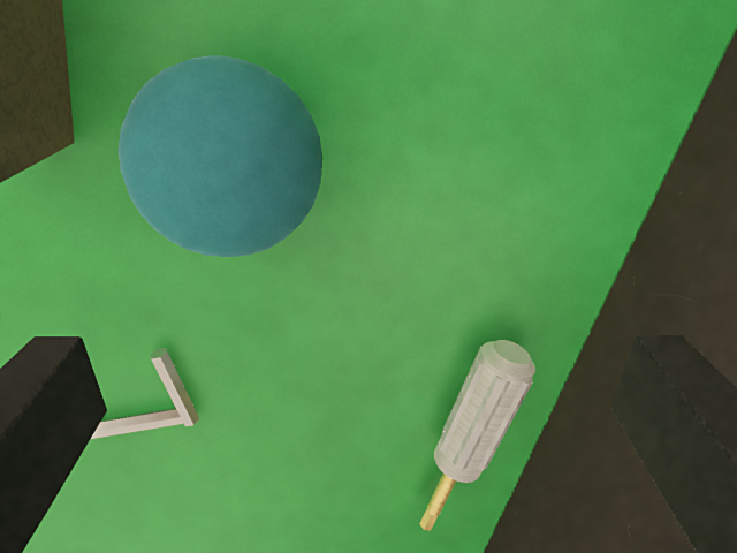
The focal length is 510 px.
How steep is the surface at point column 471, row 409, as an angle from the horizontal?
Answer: About 53 degrees
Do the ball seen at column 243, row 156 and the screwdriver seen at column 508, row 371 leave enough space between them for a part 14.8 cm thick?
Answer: No
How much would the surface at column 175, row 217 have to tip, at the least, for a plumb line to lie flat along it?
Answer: About 67 degrees
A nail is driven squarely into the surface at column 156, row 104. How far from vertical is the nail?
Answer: About 51 degrees
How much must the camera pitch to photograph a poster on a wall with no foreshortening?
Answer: About 61 degrees
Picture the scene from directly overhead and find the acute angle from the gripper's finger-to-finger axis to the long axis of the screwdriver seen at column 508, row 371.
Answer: About 76 degrees
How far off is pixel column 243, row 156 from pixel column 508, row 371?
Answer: About 10.6 cm
